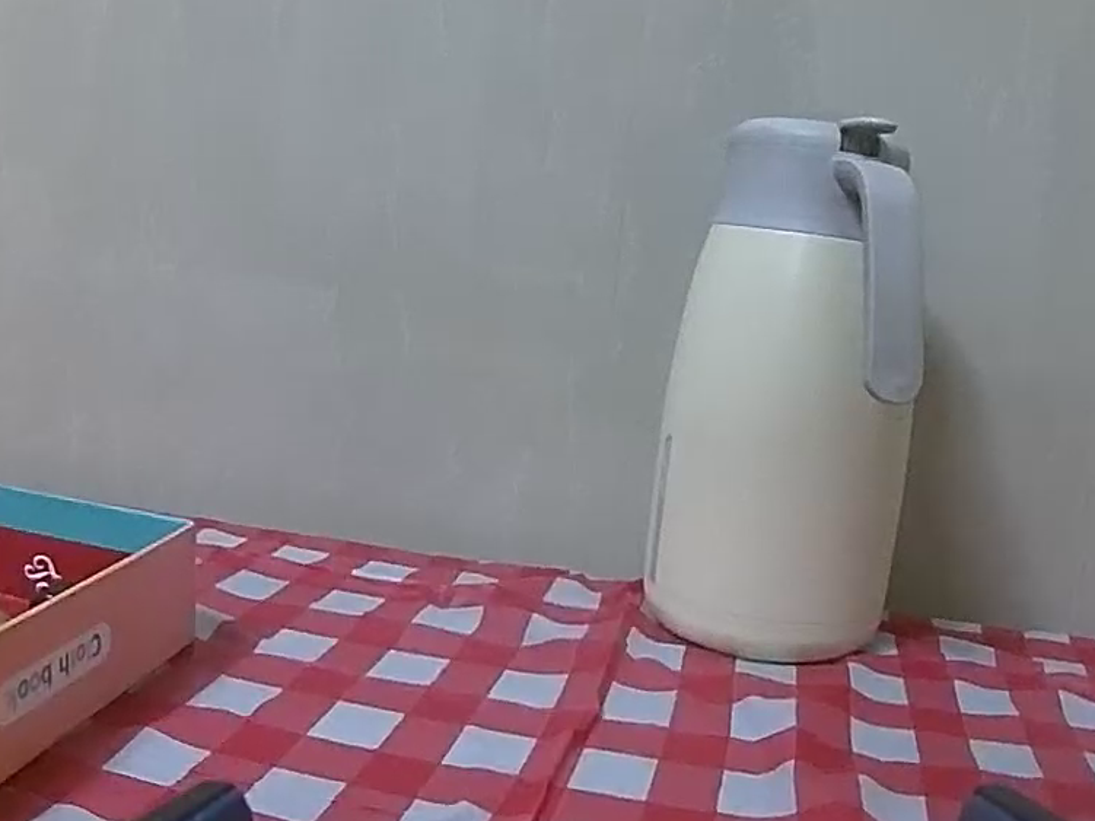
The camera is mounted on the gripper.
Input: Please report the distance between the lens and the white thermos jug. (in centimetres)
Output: 50.4cm
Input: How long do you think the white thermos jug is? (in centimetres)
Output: 26.2cm
